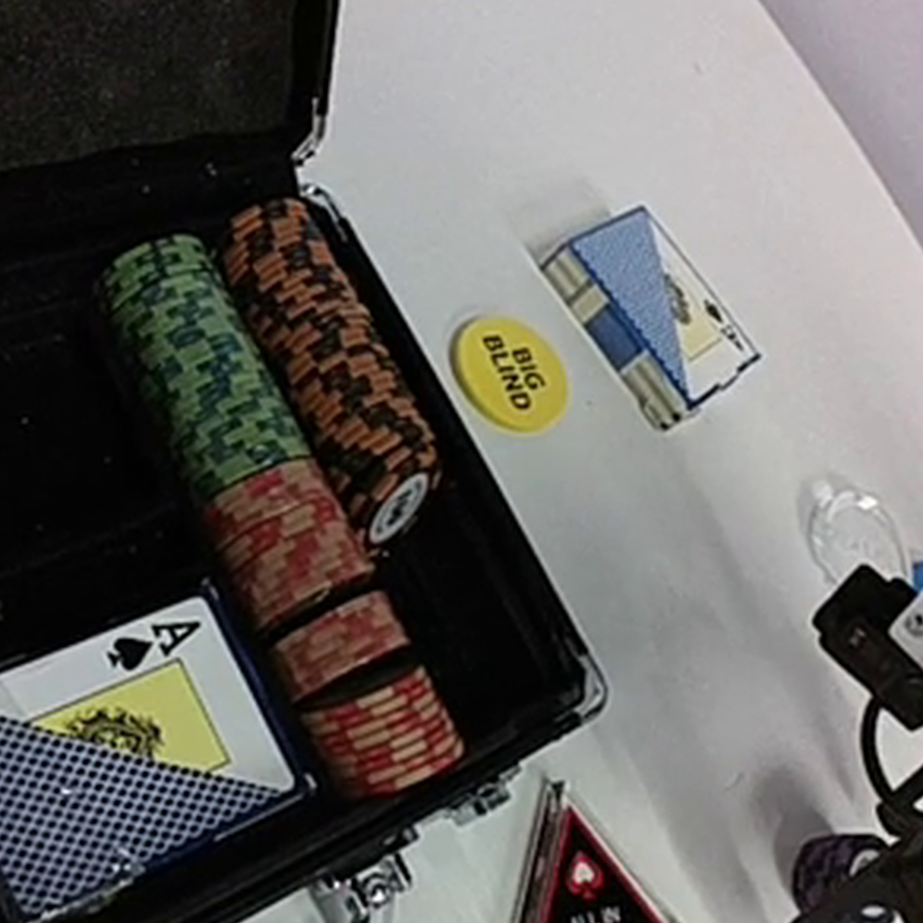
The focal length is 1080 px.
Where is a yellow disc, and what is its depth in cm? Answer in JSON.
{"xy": [504, 361], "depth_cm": 41.5}
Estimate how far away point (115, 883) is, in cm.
26.0
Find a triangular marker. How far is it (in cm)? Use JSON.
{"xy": [589, 908], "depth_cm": 33.8}
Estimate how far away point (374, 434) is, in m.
0.325
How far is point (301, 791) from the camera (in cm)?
29.1
